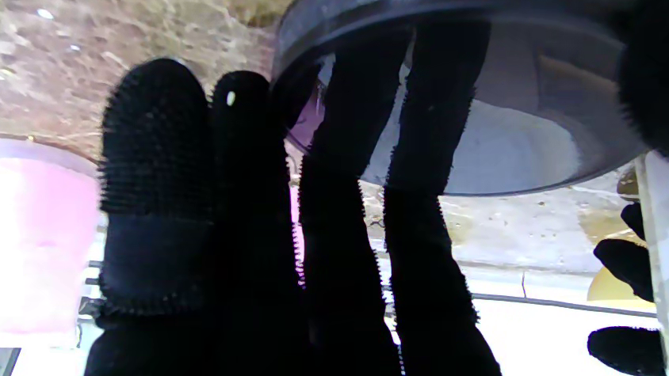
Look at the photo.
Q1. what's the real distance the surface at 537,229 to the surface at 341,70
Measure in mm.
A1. 251 millimetres.

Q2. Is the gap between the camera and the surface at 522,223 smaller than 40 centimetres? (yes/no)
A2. Yes.

